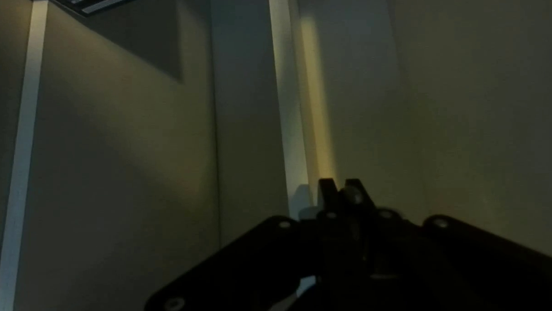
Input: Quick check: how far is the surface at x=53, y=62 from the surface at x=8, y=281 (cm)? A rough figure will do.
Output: 16 centimetres
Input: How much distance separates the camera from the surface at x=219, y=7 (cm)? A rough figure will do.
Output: 70 centimetres
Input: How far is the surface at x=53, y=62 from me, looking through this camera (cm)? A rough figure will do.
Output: 26 centimetres
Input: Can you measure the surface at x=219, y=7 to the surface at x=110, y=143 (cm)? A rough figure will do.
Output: 49 centimetres
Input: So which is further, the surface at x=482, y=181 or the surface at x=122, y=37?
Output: the surface at x=482, y=181
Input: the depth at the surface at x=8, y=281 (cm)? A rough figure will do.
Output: 21 centimetres
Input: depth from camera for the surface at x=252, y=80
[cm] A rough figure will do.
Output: 65 centimetres
